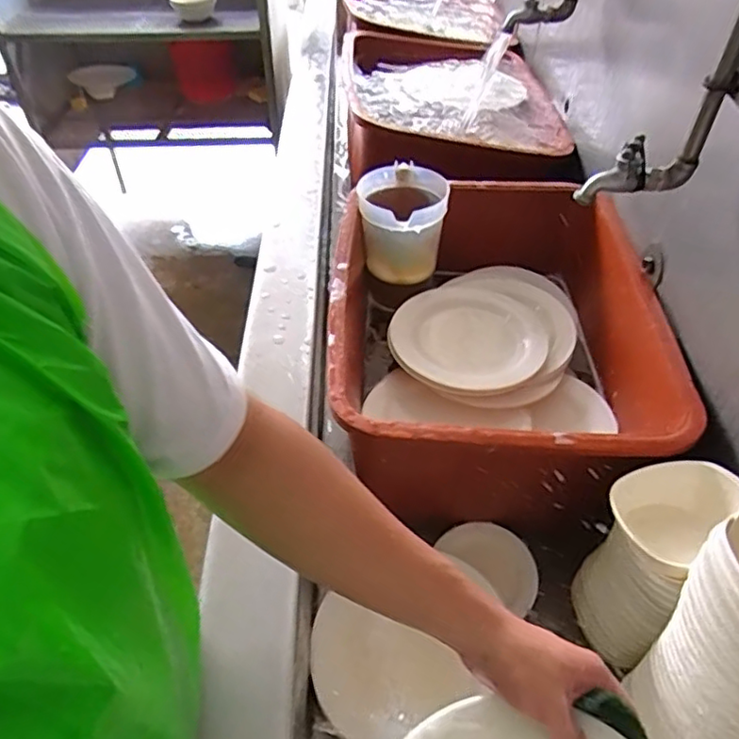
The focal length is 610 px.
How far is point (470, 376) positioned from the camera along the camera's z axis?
0.899 meters

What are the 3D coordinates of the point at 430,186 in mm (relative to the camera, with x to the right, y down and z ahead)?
(100, -300, 1004)

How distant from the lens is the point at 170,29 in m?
1.825

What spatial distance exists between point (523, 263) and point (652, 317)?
28.8cm

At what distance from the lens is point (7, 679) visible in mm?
203

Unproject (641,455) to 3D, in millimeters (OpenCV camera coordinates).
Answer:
(298, 94, 671)

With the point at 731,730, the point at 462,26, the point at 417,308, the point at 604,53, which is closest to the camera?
the point at 731,730

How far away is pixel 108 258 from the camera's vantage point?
0.314 meters

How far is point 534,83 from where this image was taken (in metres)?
1.317

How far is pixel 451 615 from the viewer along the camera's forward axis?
45.4 centimetres

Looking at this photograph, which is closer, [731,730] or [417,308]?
[731,730]

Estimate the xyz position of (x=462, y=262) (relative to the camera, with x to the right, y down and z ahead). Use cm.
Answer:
(16.9, -19.5, 111.6)

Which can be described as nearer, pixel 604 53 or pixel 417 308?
pixel 417 308

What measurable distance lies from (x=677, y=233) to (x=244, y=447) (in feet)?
3.039

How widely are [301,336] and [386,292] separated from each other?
21.1 centimetres

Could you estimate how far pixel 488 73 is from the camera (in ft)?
4.004

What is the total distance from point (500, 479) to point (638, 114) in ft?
2.429

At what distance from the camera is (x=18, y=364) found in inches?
9.47

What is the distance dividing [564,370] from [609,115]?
538 millimetres

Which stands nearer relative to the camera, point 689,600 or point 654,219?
point 689,600

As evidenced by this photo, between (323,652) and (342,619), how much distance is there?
4.4 centimetres

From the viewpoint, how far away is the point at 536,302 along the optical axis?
100.0cm

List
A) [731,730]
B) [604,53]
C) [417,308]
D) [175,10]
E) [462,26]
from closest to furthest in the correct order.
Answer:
[731,730], [417,308], [604,53], [462,26], [175,10]
